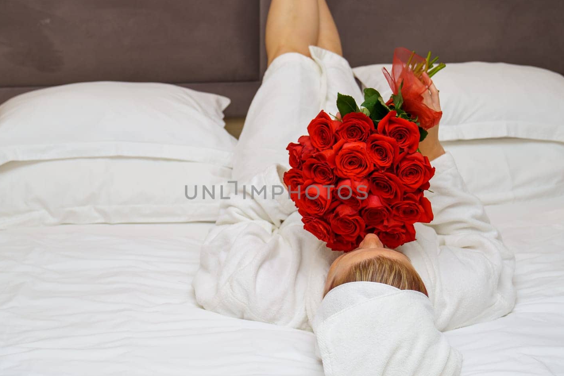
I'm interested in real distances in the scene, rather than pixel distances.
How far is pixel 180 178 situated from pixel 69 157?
0.34 meters

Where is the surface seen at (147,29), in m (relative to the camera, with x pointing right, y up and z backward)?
(-0.52, 0.61, -2.17)

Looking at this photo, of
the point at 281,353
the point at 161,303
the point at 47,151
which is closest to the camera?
the point at 281,353

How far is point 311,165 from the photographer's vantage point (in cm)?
108

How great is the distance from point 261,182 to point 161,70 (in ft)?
3.37

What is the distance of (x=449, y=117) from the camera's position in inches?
72.8

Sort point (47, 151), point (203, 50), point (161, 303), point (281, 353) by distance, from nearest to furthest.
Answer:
point (281, 353)
point (161, 303)
point (47, 151)
point (203, 50)

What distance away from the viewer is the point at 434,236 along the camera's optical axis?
4.25ft

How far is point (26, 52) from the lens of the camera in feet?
6.96

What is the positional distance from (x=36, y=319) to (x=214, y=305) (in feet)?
1.18

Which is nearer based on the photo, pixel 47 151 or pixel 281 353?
pixel 281 353

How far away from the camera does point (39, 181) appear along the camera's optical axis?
1.68 m

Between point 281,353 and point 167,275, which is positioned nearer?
point 281,353

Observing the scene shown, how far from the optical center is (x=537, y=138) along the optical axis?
1.86 meters

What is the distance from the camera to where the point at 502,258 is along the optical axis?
1.26 metres

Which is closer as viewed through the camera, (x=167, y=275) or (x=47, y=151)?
(x=167, y=275)

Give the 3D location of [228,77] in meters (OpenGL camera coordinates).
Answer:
(-0.22, 0.45, -2.28)

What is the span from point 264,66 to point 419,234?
48.9 inches

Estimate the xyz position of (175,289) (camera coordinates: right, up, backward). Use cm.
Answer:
(-25, -23, -130)

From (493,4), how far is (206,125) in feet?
4.17

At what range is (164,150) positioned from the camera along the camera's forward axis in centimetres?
173

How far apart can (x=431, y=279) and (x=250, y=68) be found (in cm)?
140

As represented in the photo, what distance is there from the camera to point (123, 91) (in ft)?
6.15
